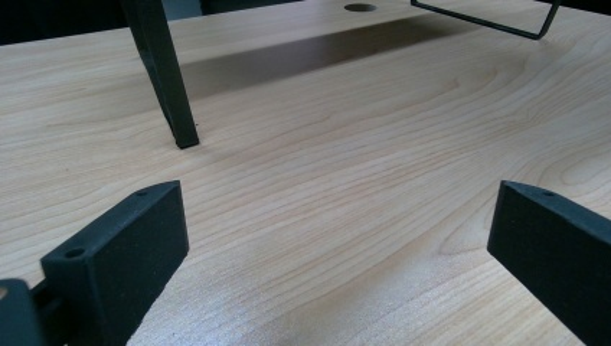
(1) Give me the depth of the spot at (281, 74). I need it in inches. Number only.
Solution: 14.9
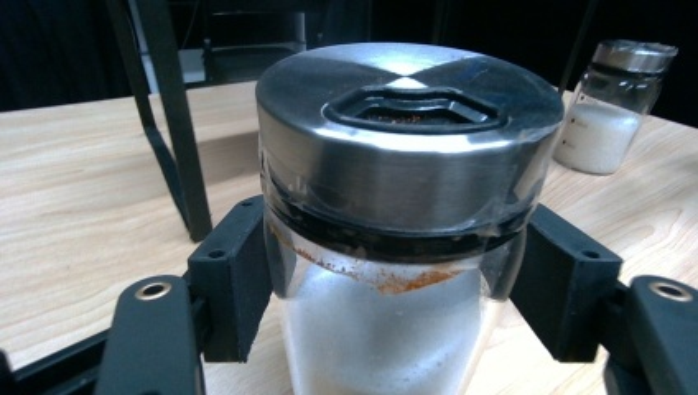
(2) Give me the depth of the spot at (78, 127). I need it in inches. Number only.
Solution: 16.3
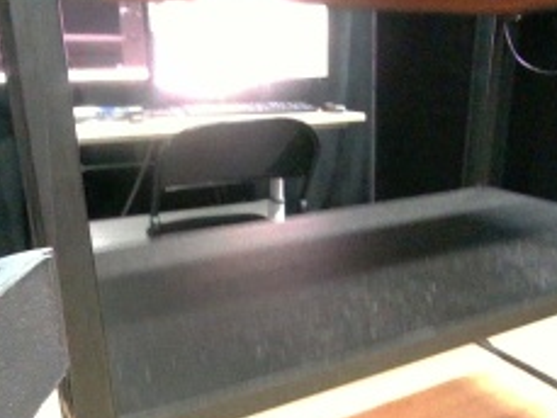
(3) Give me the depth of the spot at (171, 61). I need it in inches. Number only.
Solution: 80.7
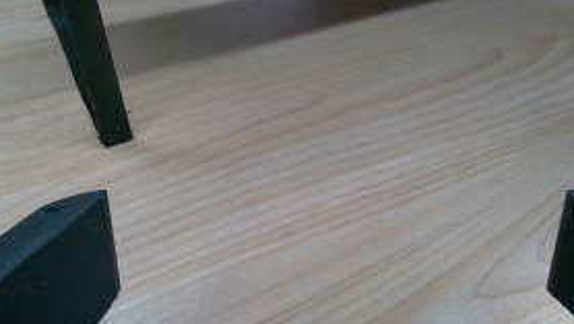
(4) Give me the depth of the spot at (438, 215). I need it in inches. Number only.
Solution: 8.7
